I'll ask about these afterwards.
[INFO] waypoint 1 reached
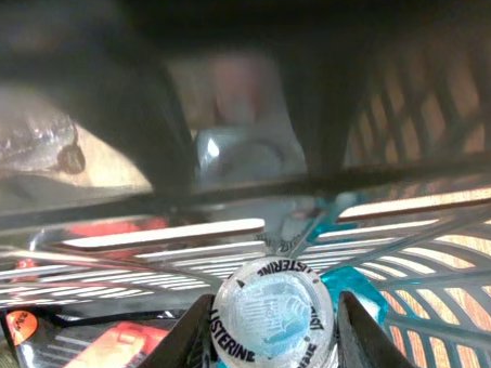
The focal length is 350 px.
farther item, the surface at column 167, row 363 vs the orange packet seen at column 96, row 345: The orange packet seen at column 96, row 345.
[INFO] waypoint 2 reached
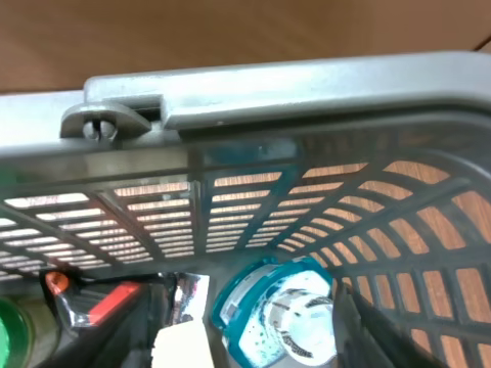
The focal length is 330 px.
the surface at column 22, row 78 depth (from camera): 0.34 metres.
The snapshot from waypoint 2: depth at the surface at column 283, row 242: 0.29 metres.
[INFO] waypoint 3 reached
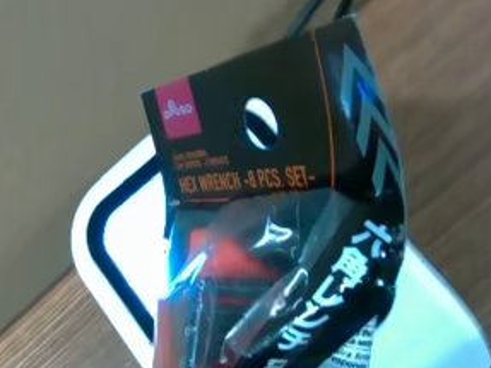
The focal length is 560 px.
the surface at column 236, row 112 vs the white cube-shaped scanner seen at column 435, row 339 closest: The surface at column 236, row 112.
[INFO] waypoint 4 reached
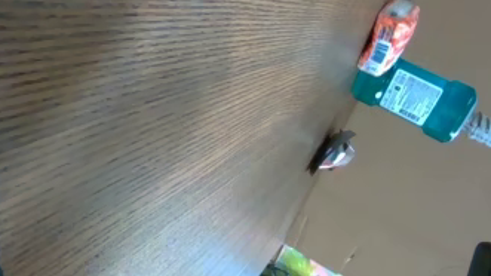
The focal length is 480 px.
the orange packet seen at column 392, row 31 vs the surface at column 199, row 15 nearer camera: The surface at column 199, row 15.
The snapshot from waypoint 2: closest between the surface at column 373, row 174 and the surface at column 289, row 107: The surface at column 289, row 107.
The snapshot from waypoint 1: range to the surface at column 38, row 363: 0.21 metres.
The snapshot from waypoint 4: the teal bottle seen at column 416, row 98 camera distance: 0.55 metres.
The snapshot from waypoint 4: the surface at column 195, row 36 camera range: 0.14 metres.
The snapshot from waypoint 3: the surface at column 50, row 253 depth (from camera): 0.29 metres.
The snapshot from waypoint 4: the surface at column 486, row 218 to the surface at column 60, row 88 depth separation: 0.67 metres.
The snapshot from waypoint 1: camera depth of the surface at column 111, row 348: 0.22 metres.
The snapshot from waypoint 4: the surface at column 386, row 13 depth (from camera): 0.46 metres.
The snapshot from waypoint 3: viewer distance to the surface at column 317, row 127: 0.10 metres.
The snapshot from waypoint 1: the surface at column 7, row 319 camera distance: 0.22 metres.
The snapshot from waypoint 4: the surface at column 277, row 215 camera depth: 0.57 metres.
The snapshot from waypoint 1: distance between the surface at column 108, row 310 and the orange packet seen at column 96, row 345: 0.02 metres.
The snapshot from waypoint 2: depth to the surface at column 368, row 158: 0.13 metres.
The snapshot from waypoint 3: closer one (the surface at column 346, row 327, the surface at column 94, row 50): The surface at column 346, row 327.
